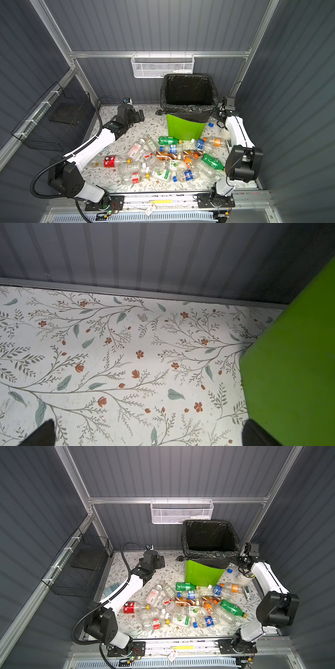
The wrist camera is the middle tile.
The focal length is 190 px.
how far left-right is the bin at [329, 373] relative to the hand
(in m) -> right: 0.20 m
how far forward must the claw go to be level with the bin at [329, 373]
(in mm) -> 95 mm
